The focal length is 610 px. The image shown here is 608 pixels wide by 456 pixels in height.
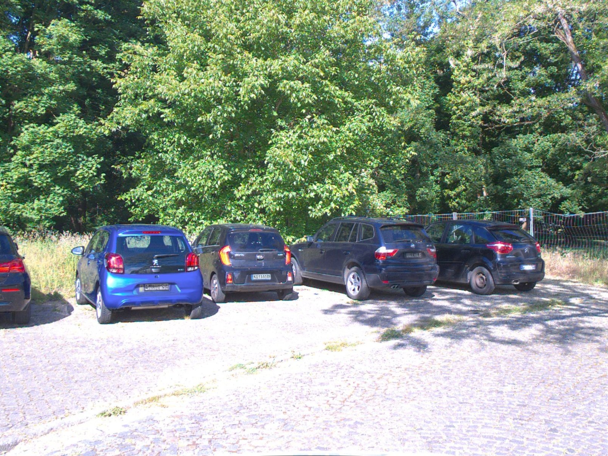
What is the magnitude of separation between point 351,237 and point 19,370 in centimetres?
800

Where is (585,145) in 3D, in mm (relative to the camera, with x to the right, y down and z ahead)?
(16472, -4619, 35830)

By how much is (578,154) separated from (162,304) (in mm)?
35022

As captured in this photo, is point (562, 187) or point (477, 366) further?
point (562, 187)

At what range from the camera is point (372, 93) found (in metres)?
21.1

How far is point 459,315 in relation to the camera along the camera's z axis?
10.9 metres

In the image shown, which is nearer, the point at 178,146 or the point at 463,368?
the point at 463,368

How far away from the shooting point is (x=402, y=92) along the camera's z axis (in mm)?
19851

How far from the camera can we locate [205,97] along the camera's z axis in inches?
744

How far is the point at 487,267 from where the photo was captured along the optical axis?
14069 mm

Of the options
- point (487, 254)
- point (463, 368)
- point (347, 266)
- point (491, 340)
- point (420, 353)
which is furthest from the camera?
point (487, 254)

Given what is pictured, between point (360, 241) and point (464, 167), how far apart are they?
22.4m

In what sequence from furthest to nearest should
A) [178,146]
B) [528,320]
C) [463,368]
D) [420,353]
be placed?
[178,146] > [528,320] > [420,353] > [463,368]

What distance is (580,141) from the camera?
35.9 m

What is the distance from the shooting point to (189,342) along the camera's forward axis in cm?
810

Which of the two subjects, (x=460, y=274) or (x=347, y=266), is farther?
(x=460, y=274)

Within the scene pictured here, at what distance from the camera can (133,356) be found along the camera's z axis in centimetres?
726

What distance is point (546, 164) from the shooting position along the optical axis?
4083cm

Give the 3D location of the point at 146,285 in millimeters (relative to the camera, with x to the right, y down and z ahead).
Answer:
(-2415, 832, 9413)

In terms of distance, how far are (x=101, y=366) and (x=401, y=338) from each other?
4163 mm

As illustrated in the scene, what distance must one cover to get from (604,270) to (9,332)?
1574 cm

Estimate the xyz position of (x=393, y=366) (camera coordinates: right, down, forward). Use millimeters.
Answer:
(1005, 1477, 6854)

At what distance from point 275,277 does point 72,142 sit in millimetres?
11786
